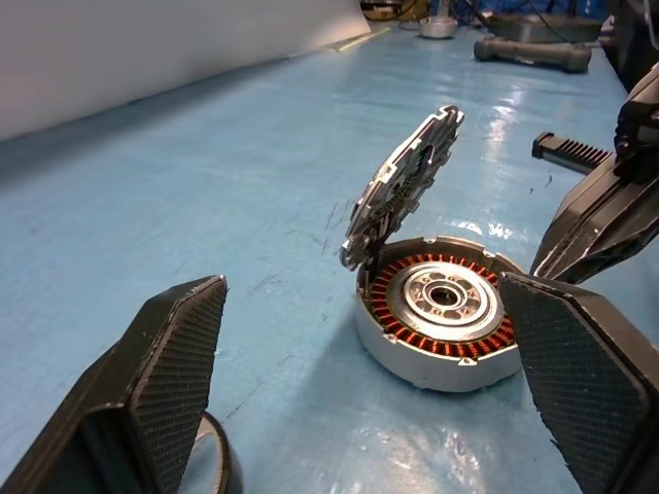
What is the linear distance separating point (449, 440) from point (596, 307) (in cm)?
12.6

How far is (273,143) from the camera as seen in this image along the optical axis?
45.7 centimetres

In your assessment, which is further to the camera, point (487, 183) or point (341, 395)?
point (487, 183)

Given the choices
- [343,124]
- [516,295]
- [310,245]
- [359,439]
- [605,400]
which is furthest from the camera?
[343,124]

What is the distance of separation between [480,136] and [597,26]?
643 mm

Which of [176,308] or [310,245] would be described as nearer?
[176,308]

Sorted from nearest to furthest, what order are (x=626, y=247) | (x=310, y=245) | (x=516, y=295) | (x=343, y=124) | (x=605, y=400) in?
1. (x=605, y=400)
2. (x=516, y=295)
3. (x=626, y=247)
4. (x=310, y=245)
5. (x=343, y=124)

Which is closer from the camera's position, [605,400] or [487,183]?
[605,400]

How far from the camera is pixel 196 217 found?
0.33 meters

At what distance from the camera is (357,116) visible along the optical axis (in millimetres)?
530

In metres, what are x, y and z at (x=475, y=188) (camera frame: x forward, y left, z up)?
(0.367, -0.132, 0.060)

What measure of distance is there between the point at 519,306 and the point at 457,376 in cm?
9.6

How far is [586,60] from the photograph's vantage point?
719 millimetres

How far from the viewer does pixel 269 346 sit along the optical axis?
22.1 centimetres

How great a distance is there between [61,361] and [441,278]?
21.0 cm

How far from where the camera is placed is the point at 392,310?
204mm

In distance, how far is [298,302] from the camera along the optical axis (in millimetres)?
250

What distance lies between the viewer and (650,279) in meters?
0.26

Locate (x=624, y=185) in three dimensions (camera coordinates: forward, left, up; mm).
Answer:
(149, -110, 26)

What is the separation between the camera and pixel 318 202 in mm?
350

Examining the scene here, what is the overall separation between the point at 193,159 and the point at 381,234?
0.29 metres

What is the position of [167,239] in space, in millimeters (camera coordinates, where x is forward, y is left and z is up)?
(305, 124, 12)

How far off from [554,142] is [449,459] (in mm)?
220
